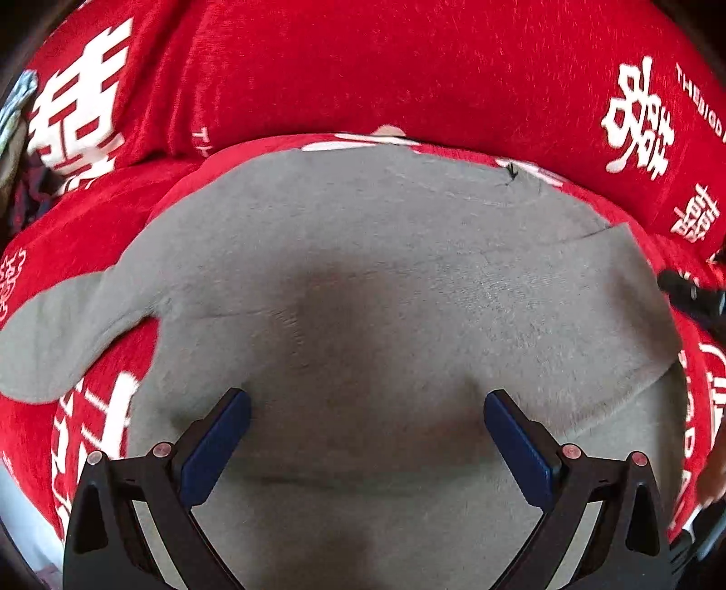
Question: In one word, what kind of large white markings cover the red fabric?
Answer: Characters

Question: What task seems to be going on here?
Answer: Folding a piece of clothing

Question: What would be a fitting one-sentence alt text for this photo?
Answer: A partly folded grey garment lies on a red cloth with white writing, with black gripper fingers in the foreground.

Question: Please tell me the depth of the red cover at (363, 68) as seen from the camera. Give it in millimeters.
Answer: 199

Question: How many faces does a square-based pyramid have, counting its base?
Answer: A square-based pyramid has five faces.

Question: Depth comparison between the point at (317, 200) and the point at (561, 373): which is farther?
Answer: point at (317, 200)

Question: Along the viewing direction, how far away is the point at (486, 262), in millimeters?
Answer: 171

